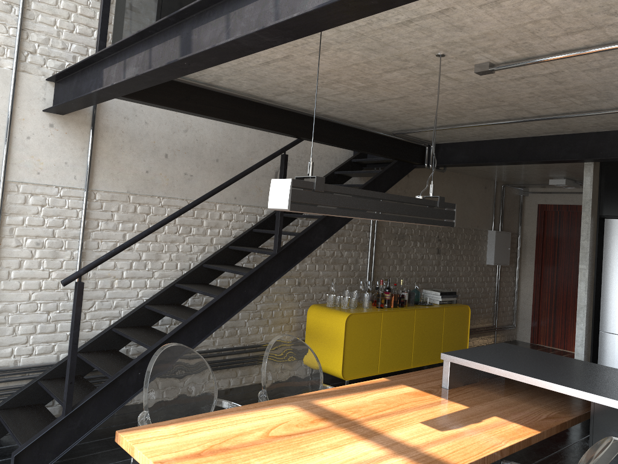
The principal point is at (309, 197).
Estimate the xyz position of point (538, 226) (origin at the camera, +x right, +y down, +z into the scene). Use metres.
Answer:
(3.68, 0.47, 8.57)

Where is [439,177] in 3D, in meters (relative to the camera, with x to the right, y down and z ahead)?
(1.76, -0.26, 7.20)

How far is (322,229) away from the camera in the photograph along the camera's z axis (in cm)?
453

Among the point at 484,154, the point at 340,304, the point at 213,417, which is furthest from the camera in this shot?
the point at 340,304

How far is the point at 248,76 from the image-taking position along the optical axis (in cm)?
334

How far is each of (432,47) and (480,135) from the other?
7.49 feet

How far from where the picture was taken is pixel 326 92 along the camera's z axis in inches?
141

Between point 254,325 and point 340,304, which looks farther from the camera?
point 340,304

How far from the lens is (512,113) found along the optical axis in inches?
148

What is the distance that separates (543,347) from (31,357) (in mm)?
7197

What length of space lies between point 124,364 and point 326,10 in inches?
116

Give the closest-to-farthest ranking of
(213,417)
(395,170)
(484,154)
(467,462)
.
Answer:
(467,462) → (213,417) → (484,154) → (395,170)

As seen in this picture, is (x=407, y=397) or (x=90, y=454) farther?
(x=90, y=454)

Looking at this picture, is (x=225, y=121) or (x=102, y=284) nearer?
(x=225, y=121)

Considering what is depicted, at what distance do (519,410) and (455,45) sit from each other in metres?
1.83

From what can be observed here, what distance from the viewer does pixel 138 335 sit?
152 inches

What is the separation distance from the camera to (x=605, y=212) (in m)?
5.11

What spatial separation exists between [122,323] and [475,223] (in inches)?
212

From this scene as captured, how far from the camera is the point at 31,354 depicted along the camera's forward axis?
3.89 metres

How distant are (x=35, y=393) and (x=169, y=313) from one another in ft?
3.36

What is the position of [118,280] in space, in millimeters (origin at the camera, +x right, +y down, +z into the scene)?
(-1531, 670, 4295)

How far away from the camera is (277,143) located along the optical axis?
5.35 meters

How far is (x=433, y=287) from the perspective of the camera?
7130 mm
